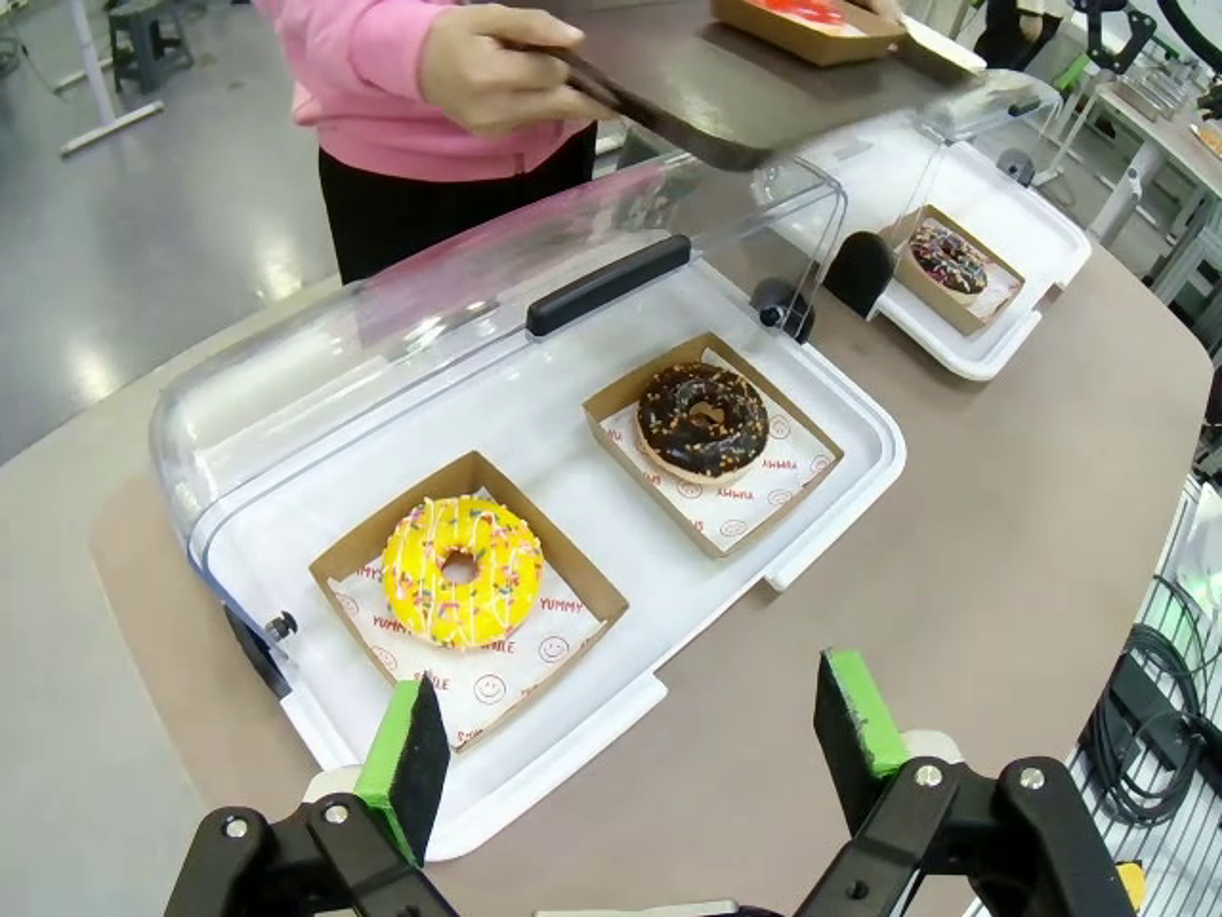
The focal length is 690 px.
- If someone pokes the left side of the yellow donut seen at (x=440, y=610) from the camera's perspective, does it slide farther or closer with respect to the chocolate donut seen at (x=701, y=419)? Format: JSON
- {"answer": "closer"}
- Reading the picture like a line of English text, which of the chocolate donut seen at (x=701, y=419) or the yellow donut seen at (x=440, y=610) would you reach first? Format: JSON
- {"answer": "the yellow donut"}
